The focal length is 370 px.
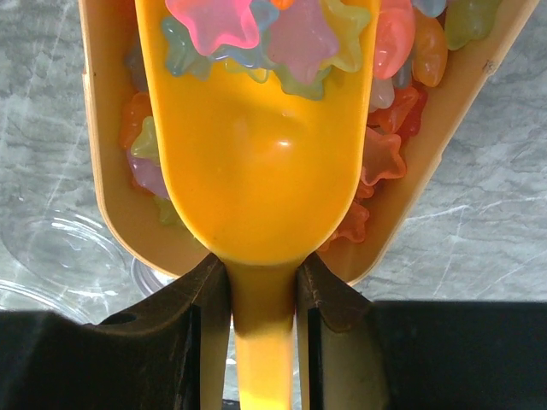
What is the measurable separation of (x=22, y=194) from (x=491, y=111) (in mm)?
219

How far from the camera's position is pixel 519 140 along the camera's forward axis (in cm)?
14.6

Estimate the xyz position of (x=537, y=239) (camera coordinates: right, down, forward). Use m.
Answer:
(0.131, 0.017, 0.180)

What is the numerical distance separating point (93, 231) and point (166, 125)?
12.5 centimetres

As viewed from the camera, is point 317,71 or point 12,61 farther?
point 12,61

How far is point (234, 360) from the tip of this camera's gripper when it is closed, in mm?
175

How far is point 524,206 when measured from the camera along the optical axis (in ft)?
0.55

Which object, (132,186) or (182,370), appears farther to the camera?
(132,186)

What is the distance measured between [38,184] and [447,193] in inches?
7.72

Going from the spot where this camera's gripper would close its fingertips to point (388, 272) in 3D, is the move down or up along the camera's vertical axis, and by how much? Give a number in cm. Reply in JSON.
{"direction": "down", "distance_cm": 2.0}

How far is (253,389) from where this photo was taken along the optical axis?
0.464 feet

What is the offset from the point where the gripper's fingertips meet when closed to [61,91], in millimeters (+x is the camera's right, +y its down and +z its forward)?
(-83, -64, 0)

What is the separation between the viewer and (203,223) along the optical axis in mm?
115

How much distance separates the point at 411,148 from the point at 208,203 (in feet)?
0.22

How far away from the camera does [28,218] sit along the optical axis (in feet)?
0.66

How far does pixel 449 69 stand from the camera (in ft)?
0.34

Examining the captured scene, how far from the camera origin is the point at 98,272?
0.744 feet

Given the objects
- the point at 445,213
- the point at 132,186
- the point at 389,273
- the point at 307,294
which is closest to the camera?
the point at 307,294

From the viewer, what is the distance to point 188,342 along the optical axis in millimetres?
76

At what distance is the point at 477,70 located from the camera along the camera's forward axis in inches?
3.83

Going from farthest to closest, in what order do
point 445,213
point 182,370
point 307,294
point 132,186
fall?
1. point 445,213
2. point 132,186
3. point 307,294
4. point 182,370

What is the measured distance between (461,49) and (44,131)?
0.16 metres

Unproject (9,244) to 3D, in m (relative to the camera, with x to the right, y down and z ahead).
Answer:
(-0.153, 0.023, 0.216)

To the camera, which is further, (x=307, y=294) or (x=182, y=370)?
(x=307, y=294)

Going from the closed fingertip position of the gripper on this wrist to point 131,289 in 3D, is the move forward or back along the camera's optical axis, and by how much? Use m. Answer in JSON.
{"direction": "forward", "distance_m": 0.086}

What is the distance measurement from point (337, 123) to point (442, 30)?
0.118 ft

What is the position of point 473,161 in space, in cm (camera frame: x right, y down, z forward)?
(8.4, -1.9, 15.4)
